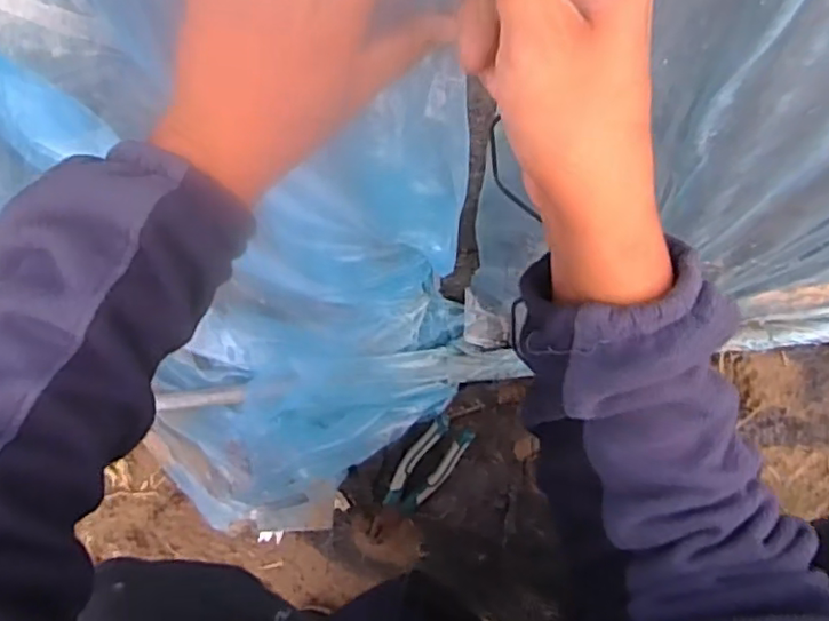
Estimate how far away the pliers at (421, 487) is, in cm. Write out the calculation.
Edges: (452, 430), (372, 535)
Real span parallel to the image plane ≈ 16.3 cm
Apparent span = √((452 − 372)² + (535 − 430)²) = 132 px
Focal length ≈ 710 px
Depth = focal length × real span ÷ apparent span = 710 × 16.3 ÷ 132 = 87.7 cm
